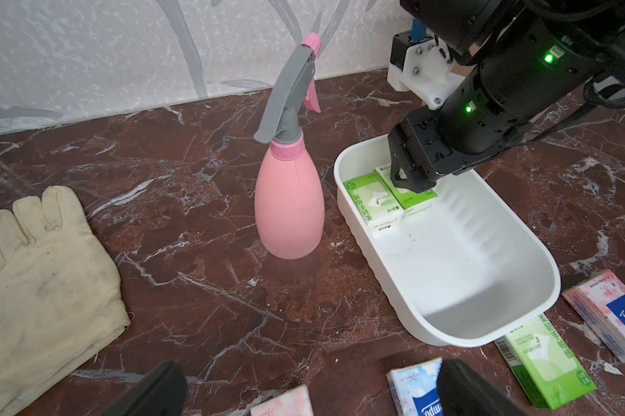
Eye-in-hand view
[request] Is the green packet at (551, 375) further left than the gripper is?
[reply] no
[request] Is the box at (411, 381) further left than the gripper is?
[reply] no
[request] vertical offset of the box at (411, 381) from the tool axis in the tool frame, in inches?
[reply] down: 5.6 inches
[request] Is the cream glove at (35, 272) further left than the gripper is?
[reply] yes
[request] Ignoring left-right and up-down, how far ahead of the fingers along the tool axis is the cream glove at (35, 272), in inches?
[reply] 7.5 inches
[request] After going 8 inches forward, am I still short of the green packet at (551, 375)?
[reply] no
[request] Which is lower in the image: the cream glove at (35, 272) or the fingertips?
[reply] the fingertips
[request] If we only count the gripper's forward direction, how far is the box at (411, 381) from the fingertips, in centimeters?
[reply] 9.2 centimeters
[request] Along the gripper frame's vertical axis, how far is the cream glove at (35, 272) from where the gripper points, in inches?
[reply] down: 4.0 inches
